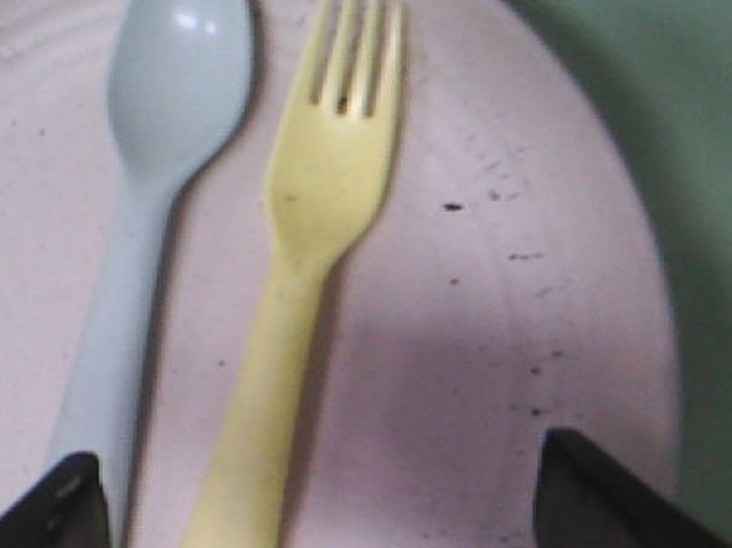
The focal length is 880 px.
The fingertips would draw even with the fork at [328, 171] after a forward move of 8.6 cm.
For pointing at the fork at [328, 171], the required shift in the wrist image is up.
